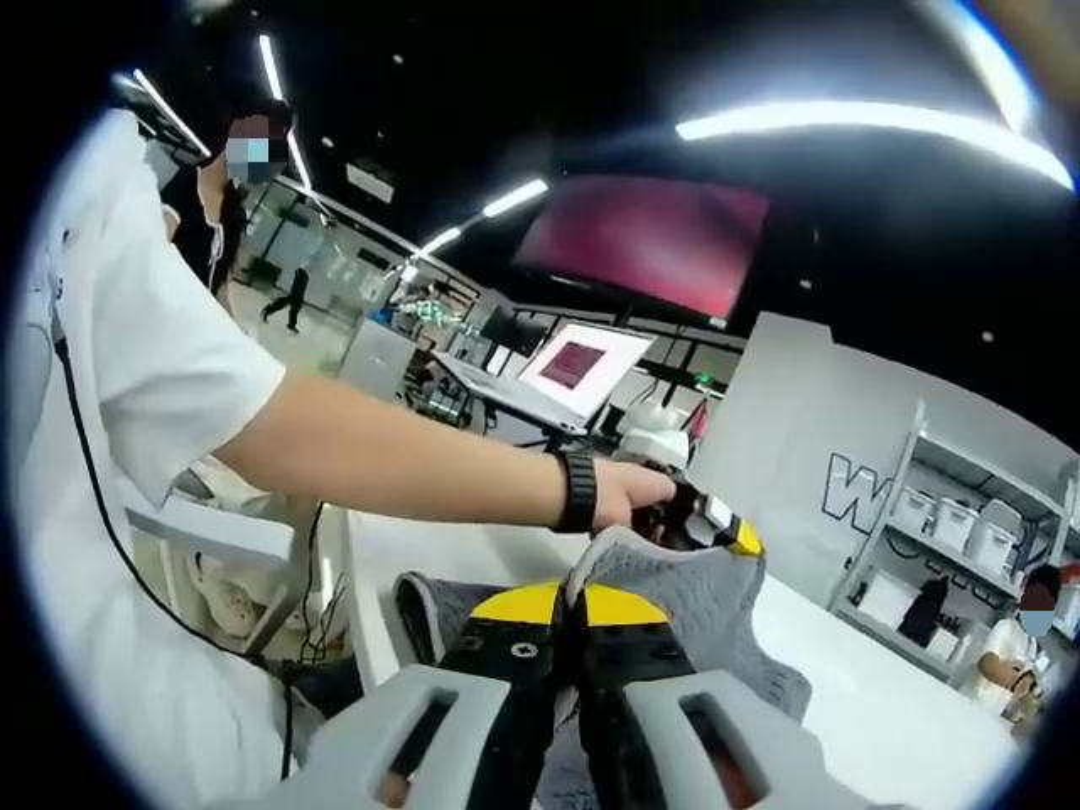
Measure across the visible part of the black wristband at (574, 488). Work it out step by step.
Real size ≈ 6.1 cm
Edge pixels: (573, 532), (575, 453)
Apparent size = sqrt((575 - 573)^2 + (532 - 453)^2) = 79 px
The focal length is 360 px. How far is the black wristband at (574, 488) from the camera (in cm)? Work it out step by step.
Distance = focal length * real size / apparent size = 360 * 6.1 / 79 = 27.8 cm
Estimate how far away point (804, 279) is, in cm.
210.4
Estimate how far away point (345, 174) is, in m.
3.458
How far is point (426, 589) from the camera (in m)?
0.173
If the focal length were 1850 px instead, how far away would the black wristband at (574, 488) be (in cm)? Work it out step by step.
Distance = focal length * real size / apparent size = 1850 * 6.1 / 79 = 142.8 cm
